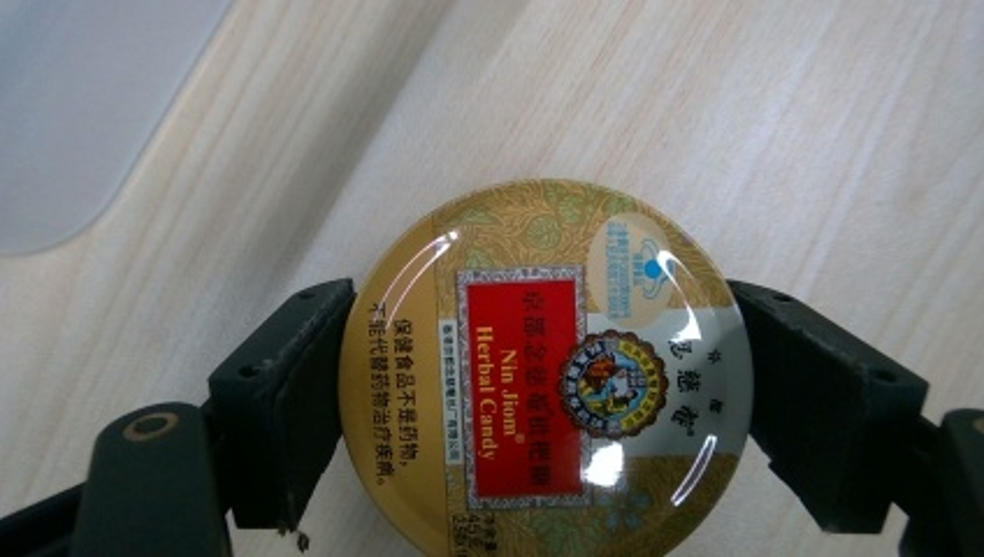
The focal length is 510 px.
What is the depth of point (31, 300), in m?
0.113
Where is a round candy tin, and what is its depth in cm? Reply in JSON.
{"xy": [544, 388], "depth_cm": 8.8}
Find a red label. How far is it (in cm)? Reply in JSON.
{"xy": [521, 312], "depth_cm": 7.5}
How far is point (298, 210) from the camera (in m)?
0.113
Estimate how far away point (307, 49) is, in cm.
11.4
